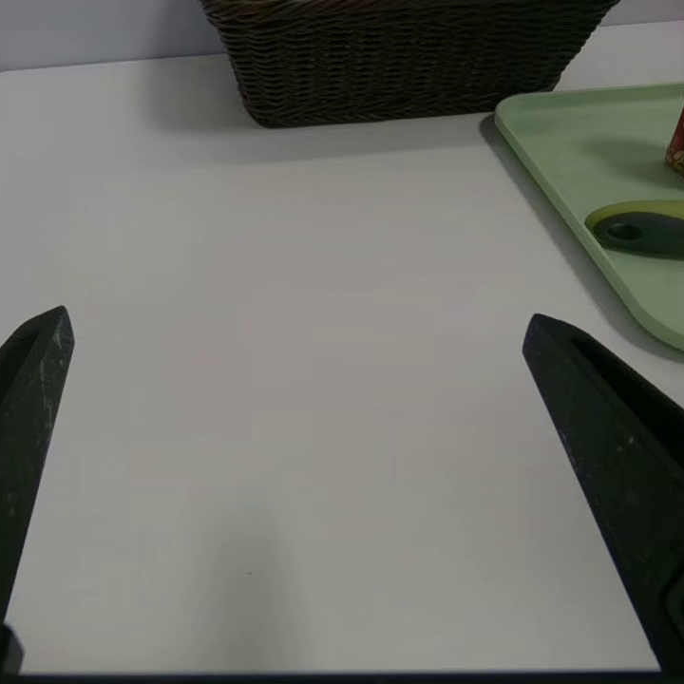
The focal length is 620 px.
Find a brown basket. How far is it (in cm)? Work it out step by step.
Location: (338, 60)
Edges: (232, 63), (567, 63)
Span in the image = 567 − 232 = 335 px
Actual span ≈ 24.1 cm
Distance from the camera = focal length × actual span ÷ span in the image = 620 × 24.1 ÷ 335 = 44.6 cm
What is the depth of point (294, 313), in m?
0.323
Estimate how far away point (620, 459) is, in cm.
9.0
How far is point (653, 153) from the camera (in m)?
0.411
